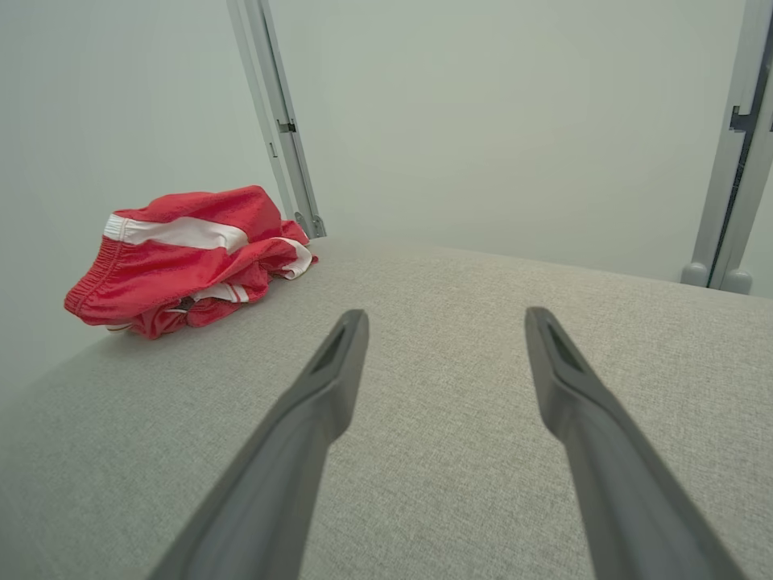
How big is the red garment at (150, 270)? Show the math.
Real size ~ 28.2 cm
Endpoints: (65, 298), (297, 224)
Size in pixels = sqrt((297 - 65)**2 + (298 - 224)**2) = 244 px
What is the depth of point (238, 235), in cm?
43.2
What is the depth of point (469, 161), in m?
0.851
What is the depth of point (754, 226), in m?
0.639
